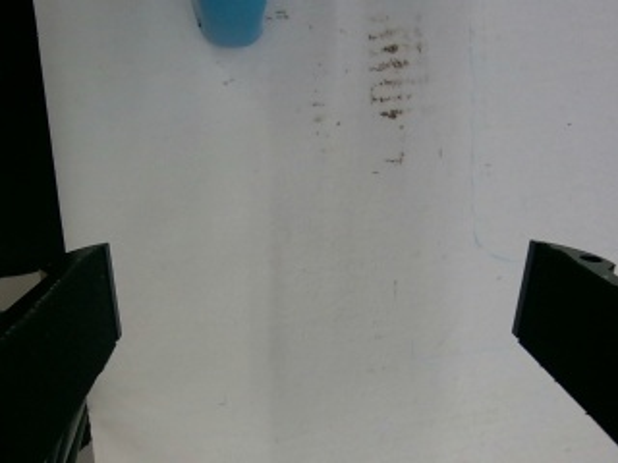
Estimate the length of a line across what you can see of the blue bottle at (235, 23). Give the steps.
Real span: about 3.7 cm
Edges: (199, 23), (261, 23)
Span in pixels = 261 - 199 = 62 px
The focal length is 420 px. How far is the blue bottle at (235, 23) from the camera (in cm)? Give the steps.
Depth = focal length * real span / span in pixels = 420 * 3.7 / 62 = 25.1 cm
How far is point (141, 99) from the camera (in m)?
0.28
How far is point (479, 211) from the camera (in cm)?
31.8
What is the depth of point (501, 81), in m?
0.31
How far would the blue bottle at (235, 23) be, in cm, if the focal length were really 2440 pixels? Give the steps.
Depth = focal length * real span / span in pixels = 2440 * 3.7 / 62 = 145.6 cm
